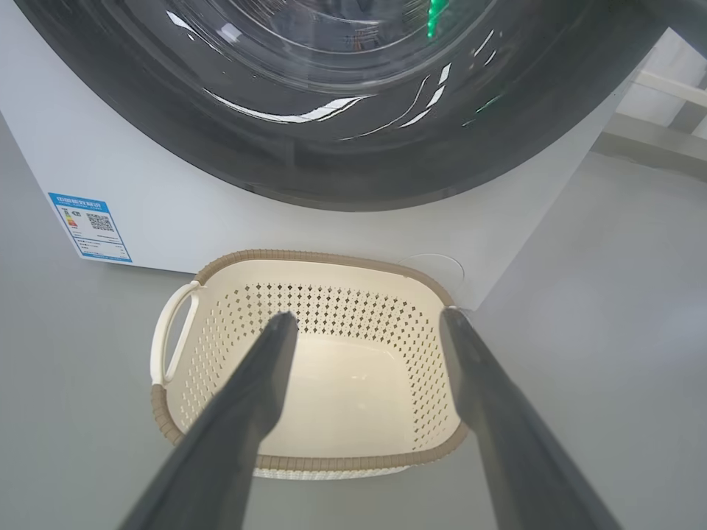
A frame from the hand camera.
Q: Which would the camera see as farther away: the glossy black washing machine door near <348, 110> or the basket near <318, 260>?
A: basket
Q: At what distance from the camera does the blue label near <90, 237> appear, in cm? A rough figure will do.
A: 45
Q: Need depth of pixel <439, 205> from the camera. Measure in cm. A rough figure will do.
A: 40
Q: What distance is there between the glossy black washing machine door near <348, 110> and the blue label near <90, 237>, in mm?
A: 368
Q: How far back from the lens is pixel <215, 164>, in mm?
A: 327
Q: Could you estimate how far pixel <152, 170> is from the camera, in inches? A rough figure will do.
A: 15
